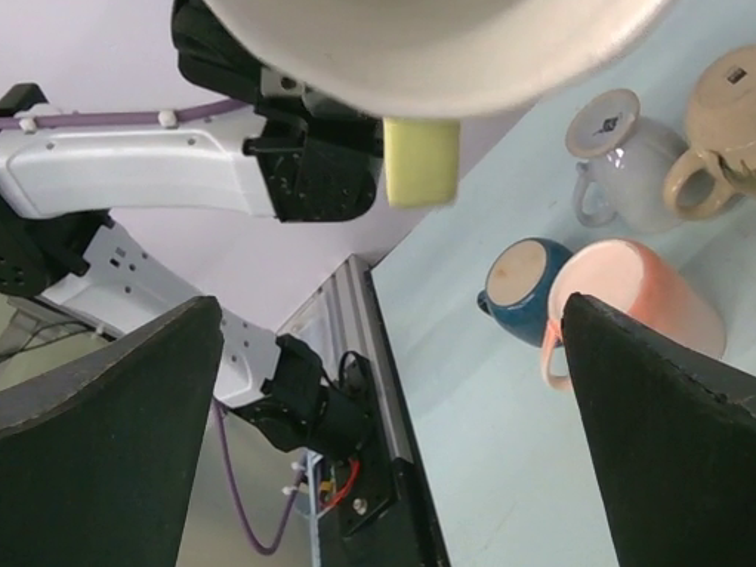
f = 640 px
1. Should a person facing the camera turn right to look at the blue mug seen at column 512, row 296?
no
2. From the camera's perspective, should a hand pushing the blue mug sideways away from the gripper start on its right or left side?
left
